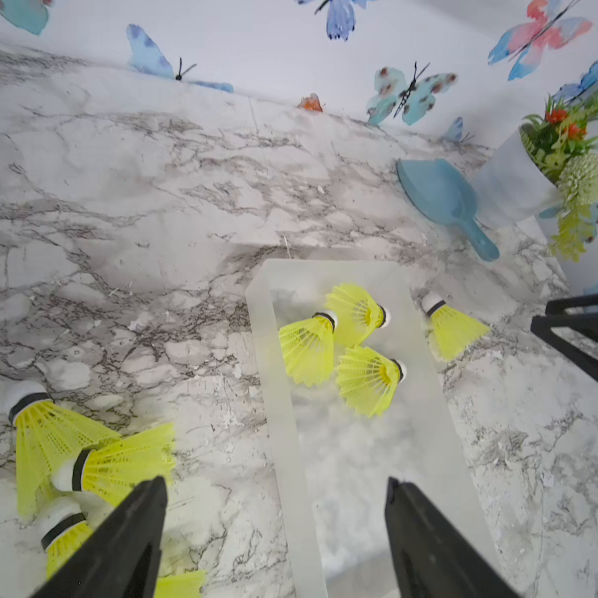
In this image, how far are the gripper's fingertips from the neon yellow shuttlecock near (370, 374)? 25.9 centimetres
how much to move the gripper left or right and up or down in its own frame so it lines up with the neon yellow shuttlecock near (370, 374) 9.7 centimetres right and 12.2 centimetres down
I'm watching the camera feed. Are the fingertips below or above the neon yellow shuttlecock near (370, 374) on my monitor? below
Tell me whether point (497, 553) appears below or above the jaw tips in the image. below
